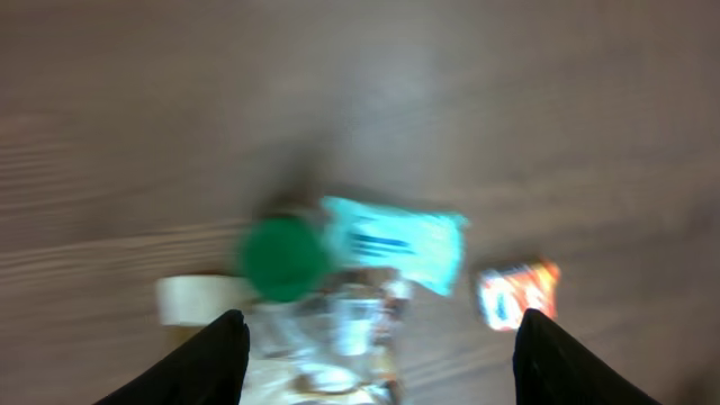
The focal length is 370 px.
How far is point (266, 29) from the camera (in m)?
0.31
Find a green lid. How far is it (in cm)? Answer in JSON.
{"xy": [284, 263], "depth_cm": 25.6}
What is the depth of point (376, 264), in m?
0.32
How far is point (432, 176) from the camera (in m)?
0.34
